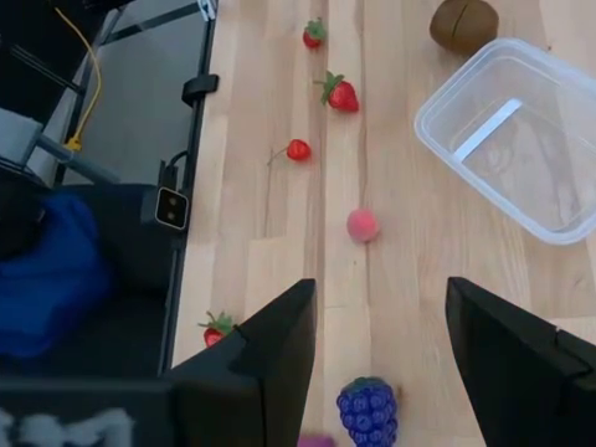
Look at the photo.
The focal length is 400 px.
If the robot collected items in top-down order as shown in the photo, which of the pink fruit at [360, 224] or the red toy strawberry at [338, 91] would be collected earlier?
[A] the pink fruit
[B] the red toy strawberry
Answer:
B
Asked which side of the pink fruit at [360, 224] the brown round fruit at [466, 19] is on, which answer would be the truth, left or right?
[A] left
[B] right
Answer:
B
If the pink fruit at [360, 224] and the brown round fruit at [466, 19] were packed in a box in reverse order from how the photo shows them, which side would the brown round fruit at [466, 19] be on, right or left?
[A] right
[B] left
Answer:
B
